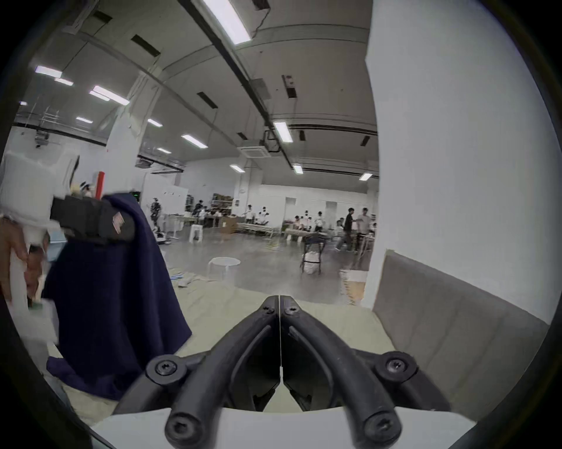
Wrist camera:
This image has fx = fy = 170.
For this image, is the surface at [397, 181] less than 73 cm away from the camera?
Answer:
no
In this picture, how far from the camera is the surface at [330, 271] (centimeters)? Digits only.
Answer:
339
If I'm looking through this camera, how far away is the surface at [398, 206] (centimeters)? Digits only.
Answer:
90
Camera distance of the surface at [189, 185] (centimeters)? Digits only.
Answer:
944
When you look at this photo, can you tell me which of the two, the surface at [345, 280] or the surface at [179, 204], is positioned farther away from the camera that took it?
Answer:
surface at [179, 204]
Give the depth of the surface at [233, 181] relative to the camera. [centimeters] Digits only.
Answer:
907
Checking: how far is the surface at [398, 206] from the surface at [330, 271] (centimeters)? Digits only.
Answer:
274
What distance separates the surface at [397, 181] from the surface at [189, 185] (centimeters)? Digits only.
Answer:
1104
